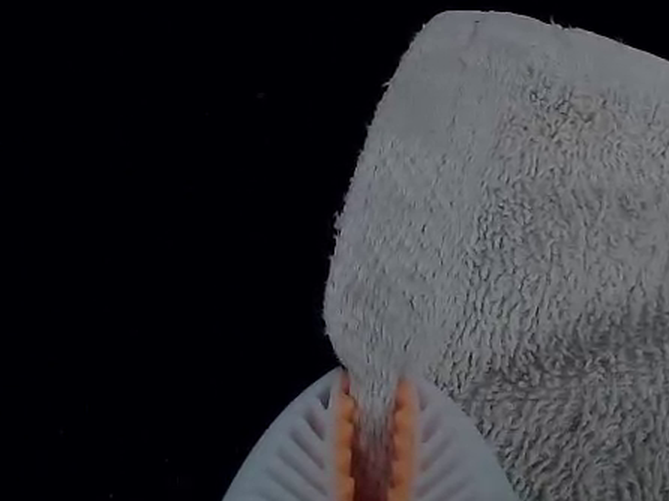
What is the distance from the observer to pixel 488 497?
108 millimetres

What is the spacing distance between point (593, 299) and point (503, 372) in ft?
0.076

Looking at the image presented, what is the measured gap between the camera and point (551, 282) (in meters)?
0.154

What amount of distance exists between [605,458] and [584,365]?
1.8 centimetres

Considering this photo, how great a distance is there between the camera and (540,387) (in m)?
0.147

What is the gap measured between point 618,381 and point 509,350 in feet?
0.073

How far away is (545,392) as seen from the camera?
0.147 metres

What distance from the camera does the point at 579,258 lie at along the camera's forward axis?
0.155 m

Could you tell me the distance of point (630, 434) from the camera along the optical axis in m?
0.144

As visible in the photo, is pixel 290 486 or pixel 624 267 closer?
pixel 290 486

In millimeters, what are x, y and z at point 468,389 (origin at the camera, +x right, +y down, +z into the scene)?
(24, 25, 146)

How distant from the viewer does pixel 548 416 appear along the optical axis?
14.5 centimetres

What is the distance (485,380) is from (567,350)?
0.017 m

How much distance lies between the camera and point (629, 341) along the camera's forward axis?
0.149m

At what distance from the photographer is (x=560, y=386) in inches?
5.79

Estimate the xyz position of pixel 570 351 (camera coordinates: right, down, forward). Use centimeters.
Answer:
(4.4, 1.9, 14.9)

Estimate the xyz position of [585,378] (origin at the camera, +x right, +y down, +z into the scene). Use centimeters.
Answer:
(4.7, 2.4, 14.7)

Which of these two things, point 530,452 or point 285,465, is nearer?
point 285,465

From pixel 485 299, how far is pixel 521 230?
0.053 ft
